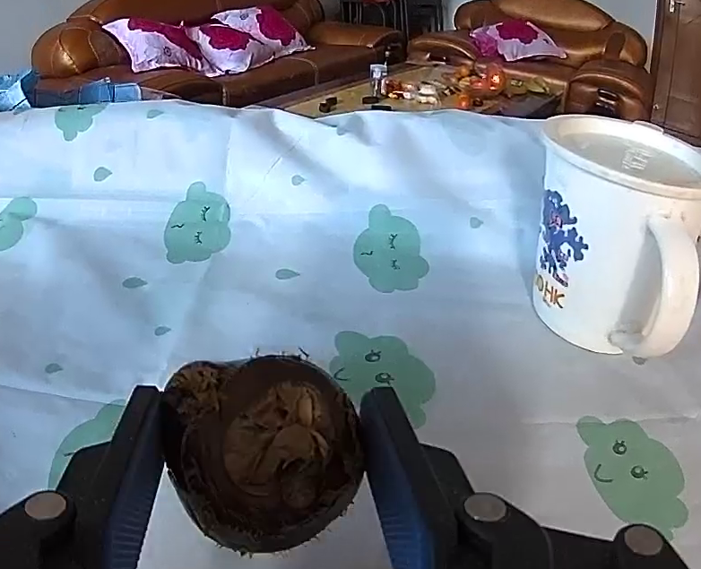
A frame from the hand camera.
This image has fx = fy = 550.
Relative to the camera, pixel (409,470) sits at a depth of 9 cm.
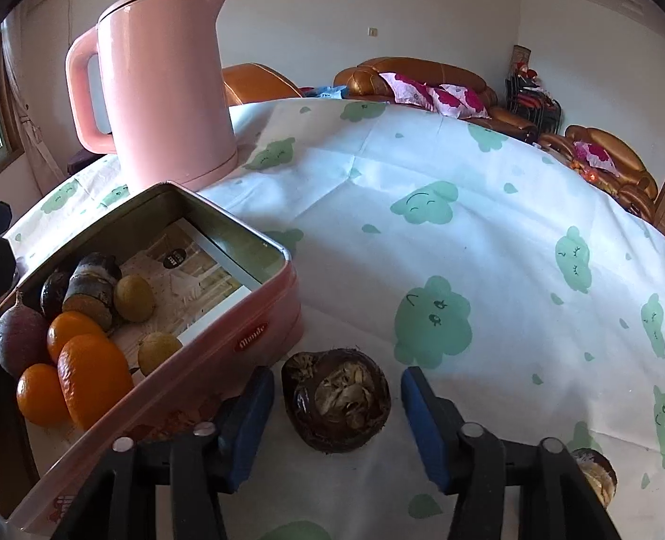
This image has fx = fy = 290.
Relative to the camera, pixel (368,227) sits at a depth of 21 cm.
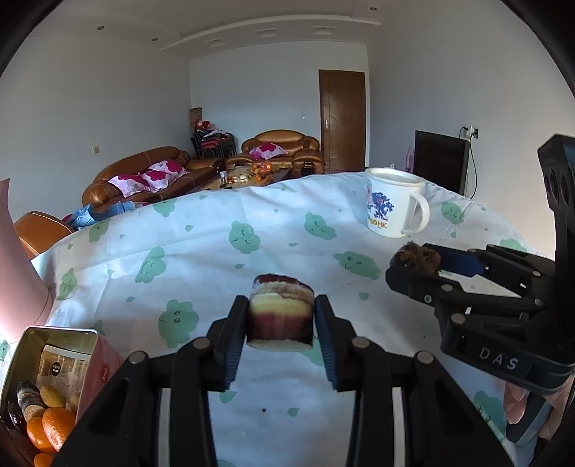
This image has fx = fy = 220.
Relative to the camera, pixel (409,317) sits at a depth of 19 cm.
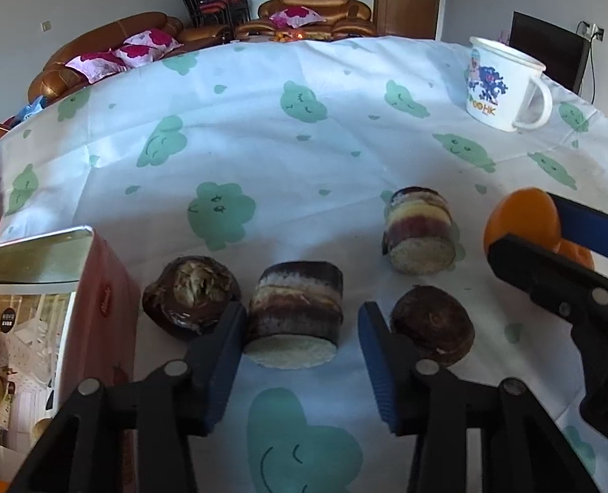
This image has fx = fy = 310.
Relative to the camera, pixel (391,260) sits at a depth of 15 cm.
